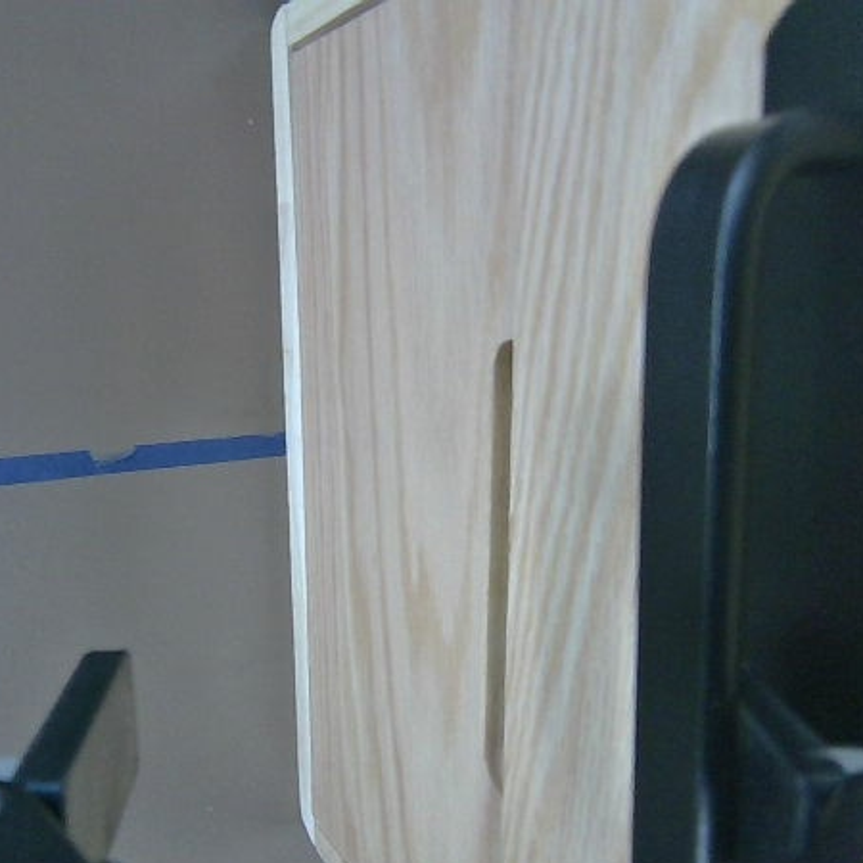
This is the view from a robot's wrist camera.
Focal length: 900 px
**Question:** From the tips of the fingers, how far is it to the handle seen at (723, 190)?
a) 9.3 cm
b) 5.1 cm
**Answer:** a

